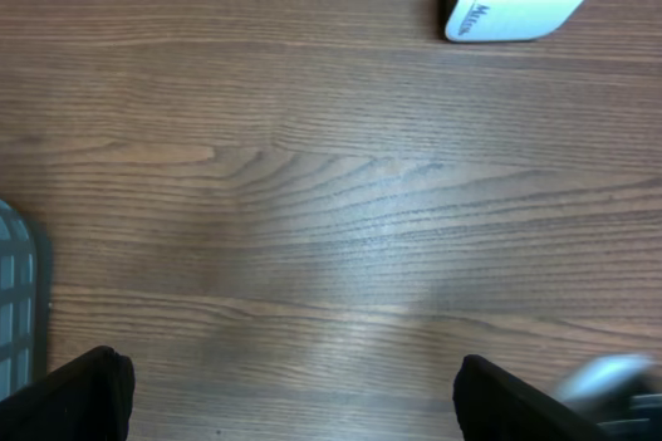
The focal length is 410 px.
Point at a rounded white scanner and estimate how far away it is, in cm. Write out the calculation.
Position in the image: (484, 20)
Opposite edges: (447, 21), (565, 21)
Size in pixels = 565 - 447 = 118 px
True size ~ 8.6 cm
Depth = focal length * true size / size in pixels = 410 * 8.6 / 118 = 29.9 cm
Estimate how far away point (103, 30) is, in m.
0.34
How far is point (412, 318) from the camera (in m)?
0.33
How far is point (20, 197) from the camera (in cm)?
33.8
